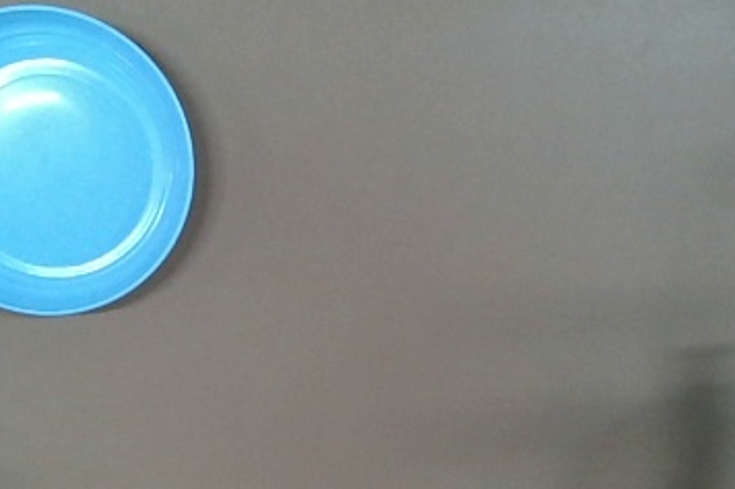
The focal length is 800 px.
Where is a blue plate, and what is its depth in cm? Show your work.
Position in the image: (42, 170)
Opposite edges: (40, 7), (40, 314)
Size in pixels = 314 − 7 = 307 px
Physical size ≈ 20.1 cm
Distance = focal length × physical size ÷ size in pixels = 800 × 20.1 ÷ 307 = 52.4 cm
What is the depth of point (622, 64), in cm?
53.6
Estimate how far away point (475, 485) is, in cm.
60.3
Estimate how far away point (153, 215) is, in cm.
54.5
